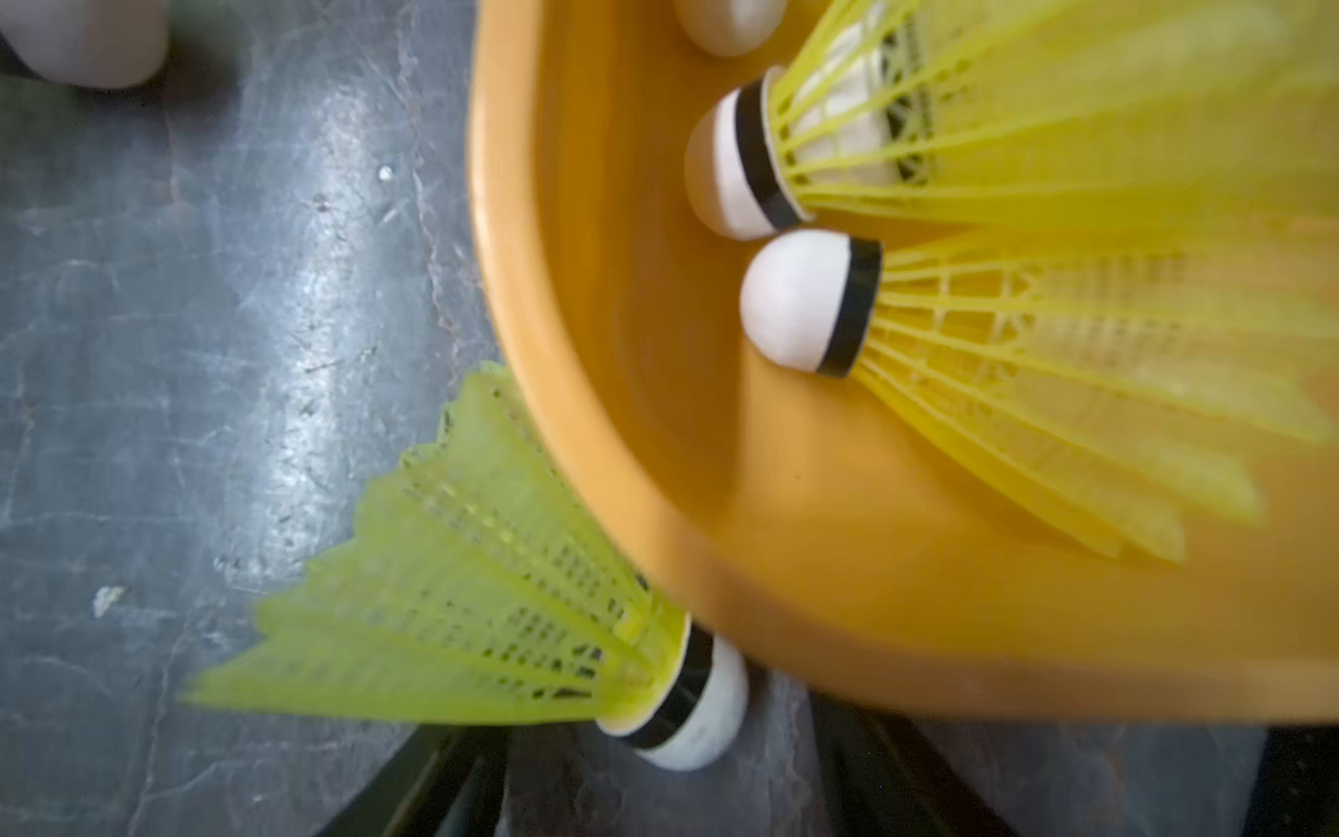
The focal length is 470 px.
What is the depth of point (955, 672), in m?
0.044
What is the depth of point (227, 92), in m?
0.102
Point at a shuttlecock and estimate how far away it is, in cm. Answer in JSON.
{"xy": [1099, 367], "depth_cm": 7.0}
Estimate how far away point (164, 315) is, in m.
0.096
